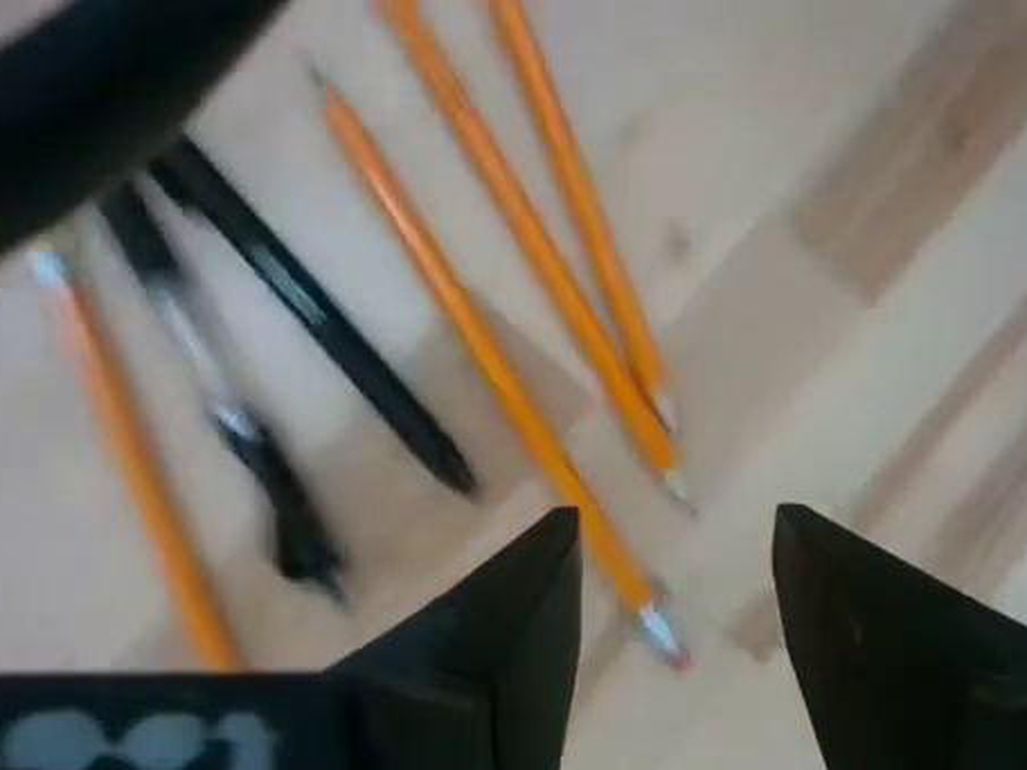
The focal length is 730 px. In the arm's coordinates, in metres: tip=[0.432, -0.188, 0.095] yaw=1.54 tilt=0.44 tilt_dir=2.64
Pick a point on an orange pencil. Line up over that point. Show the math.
Orange pencil: at (611, 554)
Spot straight below the gripper: (588, 495)
Error right in the image ≈ 0.006 m
Error up in the image ≈ -0.017 m
Image right, in the arm's axes = (cos(yaw), sin(yaw)) = (cos(1.54), sin(1.54)) = (0.031, 1.000)
Image up, in the arm's axes = (-sin(yaw), cos(yaw)) = (-1.000, 0.031)
Move = error right × image right + error up × image up = 0.006 × (0.031, 1.000) + (-0.017) × (-1.000, 0.031) = (0.017, 0.005) m
New position = tip + move = (0.432, -0.188) + (0.017, 0.005) = (0.449, -0.183) m
Length of the move = √(0.017² + 0.005²) = 0.018 m
Lined up to begin with (within 0.02 m)? 0.018 < 0.02, so yes
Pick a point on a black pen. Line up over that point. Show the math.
Black pen: at (192, 181)
Spot straight below the gripper: (588, 495)
Error right in the image ≈ -0.100 m
Error up in the image ≈ 0.079 m
Image right, in the arm's axes = (cos(yaw), sin(yaw)) = (cos(1.54), sin(1.54)) = (0.031, 1.000)
Image up, in the arm's axes = (-sin(yaw), cos(yaw)) = (-1.000, 0.031)
Move = error right × image right + error up × image up = -0.100 × (0.031, 1.000) + 0.079 × (-1.000, 0.031) = (-0.082, -0.098) m
New position = tip + move = (0.432, -0.188) + (-0.082, -0.098) = (0.350, -0.286) m
Length of the move = √((-0.082)² + (-0.098)²) = 0.128 m
Lined up to begin with (within 0.02 m)? 0.128 ≥ 0.02, so no
